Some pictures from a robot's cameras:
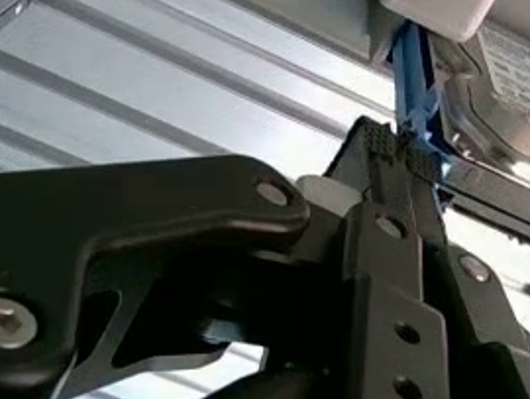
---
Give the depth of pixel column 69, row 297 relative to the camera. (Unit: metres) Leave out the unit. 0.080
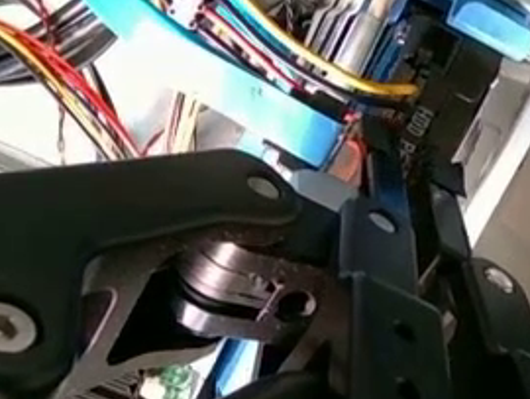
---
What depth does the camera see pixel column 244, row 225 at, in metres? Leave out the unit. 0.106
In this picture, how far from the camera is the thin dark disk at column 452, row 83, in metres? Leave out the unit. 0.163
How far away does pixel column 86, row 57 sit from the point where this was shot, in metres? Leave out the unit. 0.252
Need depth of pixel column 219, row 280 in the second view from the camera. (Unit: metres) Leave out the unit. 0.109
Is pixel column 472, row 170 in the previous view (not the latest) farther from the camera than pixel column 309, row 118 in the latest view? yes
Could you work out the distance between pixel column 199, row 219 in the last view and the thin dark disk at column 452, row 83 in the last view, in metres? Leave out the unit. 0.083
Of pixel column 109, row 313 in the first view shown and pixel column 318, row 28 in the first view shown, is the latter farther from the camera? yes
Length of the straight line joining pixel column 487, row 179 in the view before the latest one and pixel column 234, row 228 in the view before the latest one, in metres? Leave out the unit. 0.131
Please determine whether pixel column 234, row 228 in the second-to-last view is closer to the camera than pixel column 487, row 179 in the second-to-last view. yes
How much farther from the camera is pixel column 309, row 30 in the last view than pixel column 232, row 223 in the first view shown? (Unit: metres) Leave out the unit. 0.157
